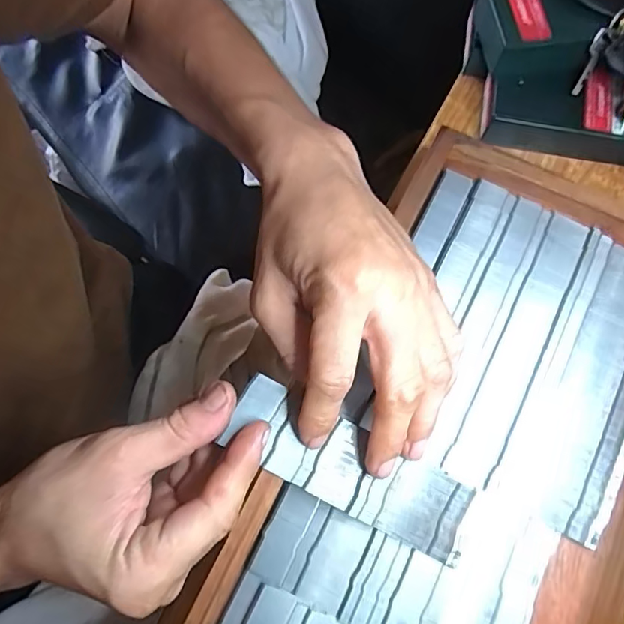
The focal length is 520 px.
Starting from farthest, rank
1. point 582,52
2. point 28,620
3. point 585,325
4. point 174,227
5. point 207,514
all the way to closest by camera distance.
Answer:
point 174,227 → point 28,620 → point 582,52 → point 585,325 → point 207,514

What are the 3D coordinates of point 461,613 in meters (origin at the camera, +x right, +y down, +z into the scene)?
(0.076, 0.153, 0.266)

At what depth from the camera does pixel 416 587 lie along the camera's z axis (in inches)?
10.57

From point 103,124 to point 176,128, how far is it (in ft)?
0.410

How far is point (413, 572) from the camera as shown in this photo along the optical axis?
27.0 cm

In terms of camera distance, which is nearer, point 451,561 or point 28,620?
point 451,561

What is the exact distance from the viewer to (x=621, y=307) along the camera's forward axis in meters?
0.317

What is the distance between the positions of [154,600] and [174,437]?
2.66 inches

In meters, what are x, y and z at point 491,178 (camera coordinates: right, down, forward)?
(0.113, -0.084, 0.330)

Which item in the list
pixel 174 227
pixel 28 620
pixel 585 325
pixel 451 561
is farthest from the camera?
pixel 174 227

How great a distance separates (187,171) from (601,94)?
0.564 m

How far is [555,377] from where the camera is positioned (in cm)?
30.0

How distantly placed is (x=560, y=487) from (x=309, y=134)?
23.4cm

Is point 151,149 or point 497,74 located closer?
point 497,74

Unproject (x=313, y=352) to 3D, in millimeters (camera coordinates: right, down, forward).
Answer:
(1, 18, 229)

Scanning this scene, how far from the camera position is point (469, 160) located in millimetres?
325

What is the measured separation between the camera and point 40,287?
344 mm

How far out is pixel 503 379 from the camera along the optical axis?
297 mm

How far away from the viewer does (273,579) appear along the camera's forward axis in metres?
0.269

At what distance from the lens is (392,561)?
270 mm

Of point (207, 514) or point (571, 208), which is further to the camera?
point (571, 208)

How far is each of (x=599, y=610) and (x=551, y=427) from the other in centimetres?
9.1

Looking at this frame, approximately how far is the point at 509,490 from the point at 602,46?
303 mm
